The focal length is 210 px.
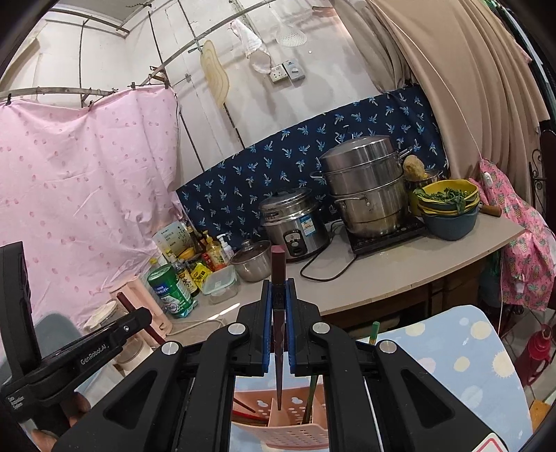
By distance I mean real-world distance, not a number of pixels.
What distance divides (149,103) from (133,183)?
48.2 cm

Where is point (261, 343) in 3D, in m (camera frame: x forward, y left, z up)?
(0.072, 0.007, -0.040)

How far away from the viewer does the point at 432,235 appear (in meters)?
0.607

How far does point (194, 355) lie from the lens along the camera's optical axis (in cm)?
6.6

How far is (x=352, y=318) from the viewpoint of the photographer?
2.163ft

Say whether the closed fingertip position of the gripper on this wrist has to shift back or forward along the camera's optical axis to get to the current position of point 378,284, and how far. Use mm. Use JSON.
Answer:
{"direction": "forward", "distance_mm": 406}

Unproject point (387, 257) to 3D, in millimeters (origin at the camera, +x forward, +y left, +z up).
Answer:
(628, -348, -77)

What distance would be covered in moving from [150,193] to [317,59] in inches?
44.30

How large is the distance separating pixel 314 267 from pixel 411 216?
0.414 meters

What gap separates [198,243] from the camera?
41.58 inches

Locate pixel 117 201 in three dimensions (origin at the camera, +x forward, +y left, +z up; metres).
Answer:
(0.764, 0.729, 0.145)

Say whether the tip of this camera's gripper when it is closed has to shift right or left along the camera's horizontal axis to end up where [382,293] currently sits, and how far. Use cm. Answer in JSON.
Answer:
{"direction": "right", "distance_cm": 26.5}

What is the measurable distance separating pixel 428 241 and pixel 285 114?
898 mm

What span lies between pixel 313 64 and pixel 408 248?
101.5cm

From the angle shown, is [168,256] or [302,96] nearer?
[168,256]

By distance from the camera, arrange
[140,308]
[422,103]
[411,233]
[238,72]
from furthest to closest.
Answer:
[238,72] → [422,103] → [411,233] → [140,308]

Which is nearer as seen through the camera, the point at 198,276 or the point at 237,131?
the point at 198,276

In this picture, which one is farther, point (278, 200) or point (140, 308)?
point (278, 200)

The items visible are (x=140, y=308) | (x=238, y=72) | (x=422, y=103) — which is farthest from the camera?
(x=238, y=72)

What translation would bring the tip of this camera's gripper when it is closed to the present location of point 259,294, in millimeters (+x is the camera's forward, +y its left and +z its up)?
(621, 72, -182)

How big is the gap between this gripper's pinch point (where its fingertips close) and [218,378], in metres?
0.082

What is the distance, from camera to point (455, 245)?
0.502 meters

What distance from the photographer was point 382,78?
79.0cm

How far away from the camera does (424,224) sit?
0.628 m

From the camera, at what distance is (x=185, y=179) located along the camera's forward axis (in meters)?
1.215

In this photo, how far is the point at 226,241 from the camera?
124.7 centimetres

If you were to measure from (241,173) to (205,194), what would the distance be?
24.6 centimetres
